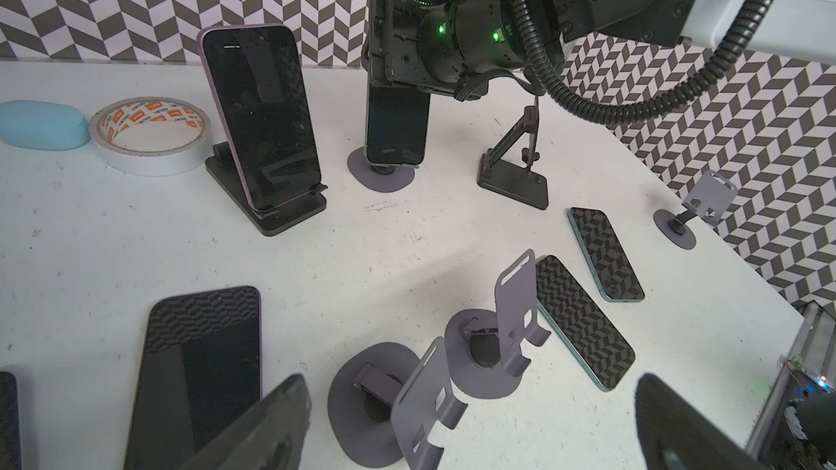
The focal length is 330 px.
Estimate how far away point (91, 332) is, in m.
0.238
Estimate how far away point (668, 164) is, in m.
0.751
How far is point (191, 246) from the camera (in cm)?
29.7
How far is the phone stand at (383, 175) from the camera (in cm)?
41.6
